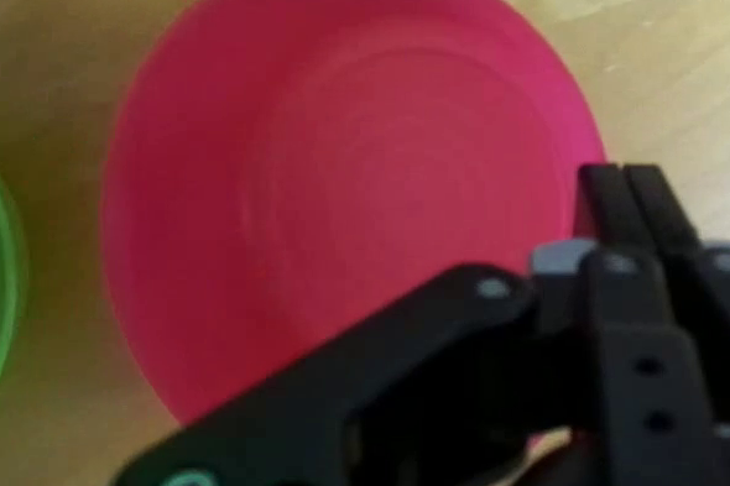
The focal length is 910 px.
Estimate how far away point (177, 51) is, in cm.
18.0
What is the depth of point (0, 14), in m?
0.259
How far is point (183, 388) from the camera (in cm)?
18.1
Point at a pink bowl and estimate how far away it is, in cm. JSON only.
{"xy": [353, 145], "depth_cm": 19.9}
